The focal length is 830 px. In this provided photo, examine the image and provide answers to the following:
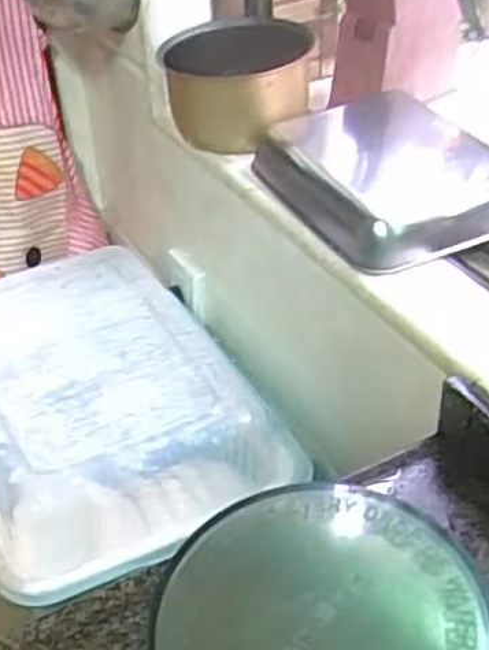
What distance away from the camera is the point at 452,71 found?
1.09 m

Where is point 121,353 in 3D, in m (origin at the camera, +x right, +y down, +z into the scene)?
(-0.128, 0.030, 0.854)

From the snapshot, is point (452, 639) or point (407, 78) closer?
point (452, 639)

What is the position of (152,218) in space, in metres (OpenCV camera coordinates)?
(-0.140, -0.161, 1.268)

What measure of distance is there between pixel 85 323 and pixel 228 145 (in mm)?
277

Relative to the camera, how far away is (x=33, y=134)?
116.9 cm

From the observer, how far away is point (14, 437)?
75.1 cm

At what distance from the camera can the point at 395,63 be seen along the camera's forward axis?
1.08 metres

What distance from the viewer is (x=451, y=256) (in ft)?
2.46

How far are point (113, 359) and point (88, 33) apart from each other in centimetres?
44.6

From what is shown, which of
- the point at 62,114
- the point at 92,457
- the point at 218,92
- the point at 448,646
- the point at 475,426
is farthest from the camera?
the point at 62,114

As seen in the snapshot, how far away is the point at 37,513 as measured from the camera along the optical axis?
0.72 metres

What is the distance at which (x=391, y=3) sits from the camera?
3.132ft

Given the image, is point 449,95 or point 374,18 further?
point 449,95

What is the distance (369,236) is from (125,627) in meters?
0.40

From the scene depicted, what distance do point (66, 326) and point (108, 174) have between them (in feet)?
1.39

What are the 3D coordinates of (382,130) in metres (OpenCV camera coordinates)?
(0.149, -0.209, 0.928)

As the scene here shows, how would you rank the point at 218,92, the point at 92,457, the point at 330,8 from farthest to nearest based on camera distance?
the point at 330,8, the point at 218,92, the point at 92,457

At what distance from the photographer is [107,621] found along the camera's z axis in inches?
21.10

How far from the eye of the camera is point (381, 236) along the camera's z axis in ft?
2.42

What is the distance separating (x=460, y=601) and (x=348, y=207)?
2.171 ft

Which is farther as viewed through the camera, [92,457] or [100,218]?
[100,218]

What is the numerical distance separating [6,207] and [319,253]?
0.60 metres
